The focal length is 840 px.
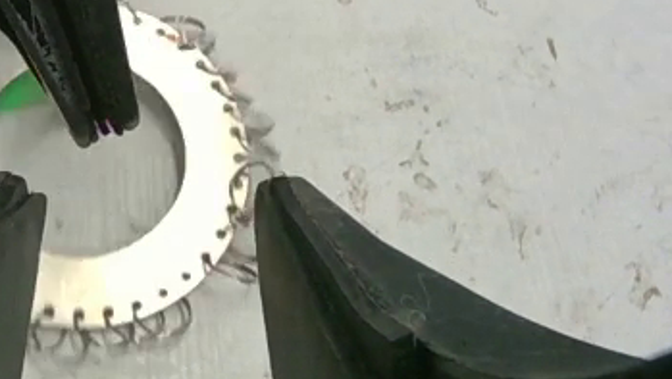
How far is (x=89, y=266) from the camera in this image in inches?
12.87

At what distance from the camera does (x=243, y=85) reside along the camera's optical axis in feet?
1.258

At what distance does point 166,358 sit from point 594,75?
262 mm

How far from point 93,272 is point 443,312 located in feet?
0.857

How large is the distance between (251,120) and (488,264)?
0.120 metres

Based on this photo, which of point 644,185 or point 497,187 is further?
point 644,185

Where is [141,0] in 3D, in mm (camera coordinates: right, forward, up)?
(-92, 384, 89)

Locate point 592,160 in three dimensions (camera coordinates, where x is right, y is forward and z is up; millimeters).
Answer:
(118, 430, 15)

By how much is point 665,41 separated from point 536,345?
43.6 cm

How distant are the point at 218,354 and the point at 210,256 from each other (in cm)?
3.9

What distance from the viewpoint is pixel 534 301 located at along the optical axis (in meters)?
0.389

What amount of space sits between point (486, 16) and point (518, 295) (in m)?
0.146

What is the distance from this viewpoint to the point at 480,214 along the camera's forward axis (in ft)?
1.306

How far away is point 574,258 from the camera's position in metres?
0.405

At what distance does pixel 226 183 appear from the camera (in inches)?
14.18

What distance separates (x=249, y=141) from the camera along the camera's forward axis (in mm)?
374

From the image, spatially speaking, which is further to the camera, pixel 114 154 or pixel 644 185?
pixel 644 185

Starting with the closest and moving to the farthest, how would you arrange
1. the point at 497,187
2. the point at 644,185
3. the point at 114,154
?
the point at 114,154, the point at 497,187, the point at 644,185

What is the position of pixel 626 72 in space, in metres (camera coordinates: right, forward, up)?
(0.145, 0.460, 0.062)

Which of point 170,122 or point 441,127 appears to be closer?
point 170,122

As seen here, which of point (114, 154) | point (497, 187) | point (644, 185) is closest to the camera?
point (114, 154)

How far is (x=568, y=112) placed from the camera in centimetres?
43.7

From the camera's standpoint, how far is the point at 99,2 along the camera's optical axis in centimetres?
14.6
